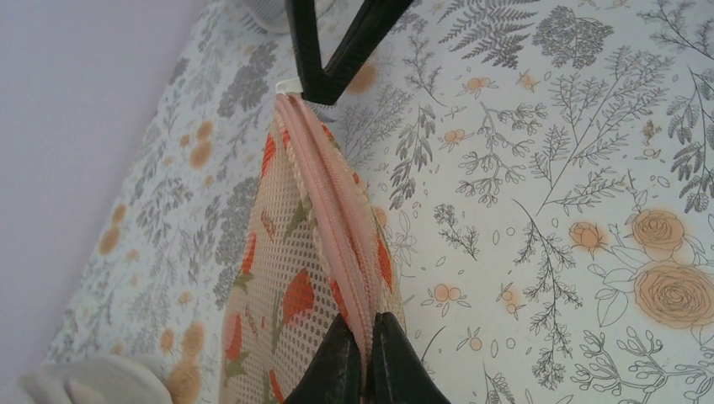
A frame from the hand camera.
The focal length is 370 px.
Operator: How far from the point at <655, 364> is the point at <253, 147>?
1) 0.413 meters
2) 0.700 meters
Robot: 1
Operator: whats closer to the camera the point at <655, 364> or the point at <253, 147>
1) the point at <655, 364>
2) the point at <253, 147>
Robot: 1
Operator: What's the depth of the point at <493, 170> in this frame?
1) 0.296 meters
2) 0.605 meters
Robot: 1
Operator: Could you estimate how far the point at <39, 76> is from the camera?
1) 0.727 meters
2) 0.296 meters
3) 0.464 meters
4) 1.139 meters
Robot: 3
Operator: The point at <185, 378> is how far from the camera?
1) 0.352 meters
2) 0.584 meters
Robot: 1
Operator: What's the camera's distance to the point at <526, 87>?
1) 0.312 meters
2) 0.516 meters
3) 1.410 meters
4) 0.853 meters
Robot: 1
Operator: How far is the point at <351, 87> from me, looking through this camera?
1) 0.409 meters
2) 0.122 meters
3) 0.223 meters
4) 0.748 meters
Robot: 1
